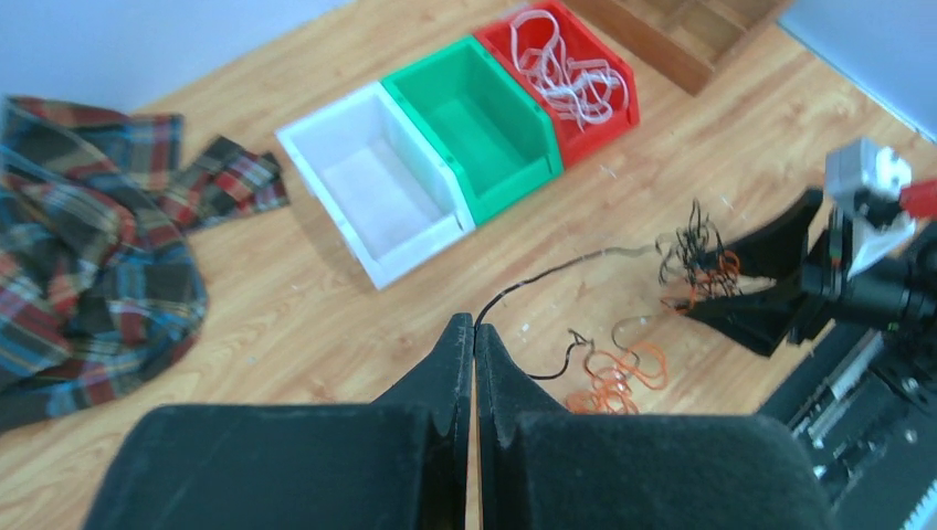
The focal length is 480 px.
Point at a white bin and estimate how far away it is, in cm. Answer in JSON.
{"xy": [379, 177], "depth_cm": 54.5}
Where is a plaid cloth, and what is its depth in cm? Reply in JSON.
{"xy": [102, 203], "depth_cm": 46.2}
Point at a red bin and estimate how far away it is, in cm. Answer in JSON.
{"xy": [583, 140], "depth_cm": 53.0}
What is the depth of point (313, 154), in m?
0.51
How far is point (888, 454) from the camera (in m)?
0.46
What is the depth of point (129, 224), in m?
0.47
